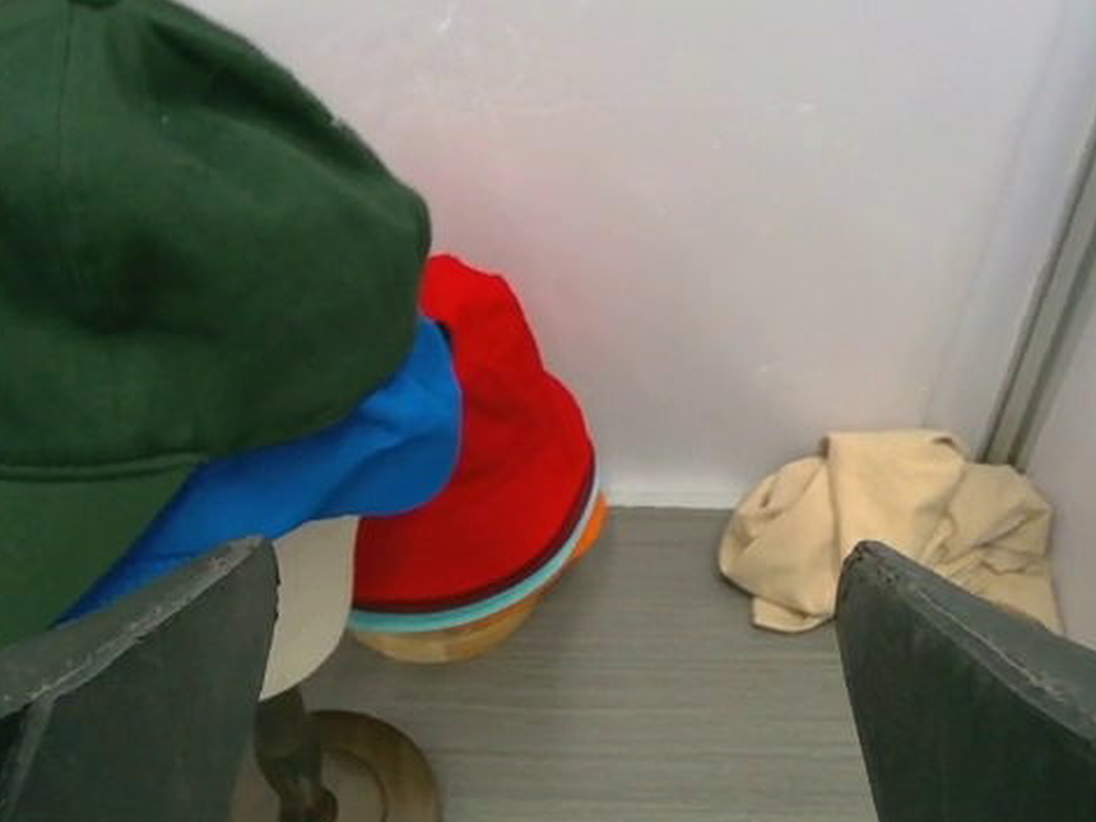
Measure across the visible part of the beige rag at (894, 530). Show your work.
Real size ≈ 24.0 cm
Edge pixels: (722, 532), (1050, 529)
Apparent size = √((1050 − 722)² + (532 − 529)²) = 328 px
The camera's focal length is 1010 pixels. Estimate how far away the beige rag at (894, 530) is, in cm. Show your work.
Distance = focal length × real size / apparent size = 1010 × 24.0 / 328 = 73.9 cm
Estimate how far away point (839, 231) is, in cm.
69.6
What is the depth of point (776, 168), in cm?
66.9
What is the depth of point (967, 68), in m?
0.621
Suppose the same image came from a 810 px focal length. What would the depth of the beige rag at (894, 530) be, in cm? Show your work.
Distance = focal length × real size / apparent size = 810 × 24.0 / 328 = 59.3 cm
